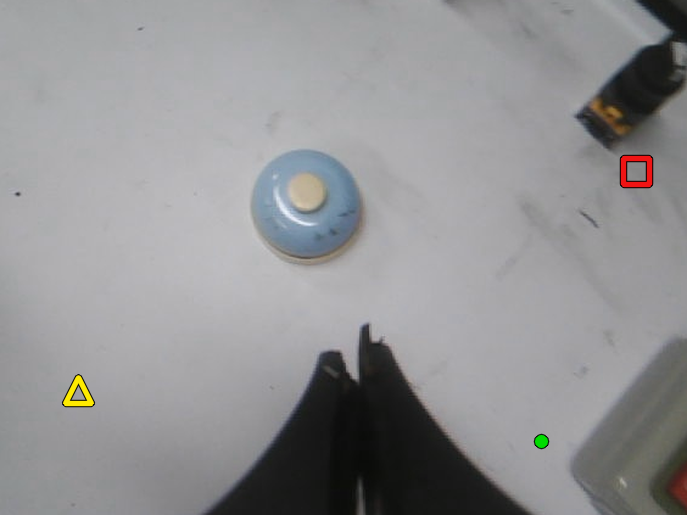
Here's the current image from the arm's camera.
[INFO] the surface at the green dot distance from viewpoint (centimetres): 32.4
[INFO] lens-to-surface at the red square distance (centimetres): 35.4
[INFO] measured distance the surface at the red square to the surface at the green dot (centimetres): 16.6
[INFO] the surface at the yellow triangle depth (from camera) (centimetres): 31.5
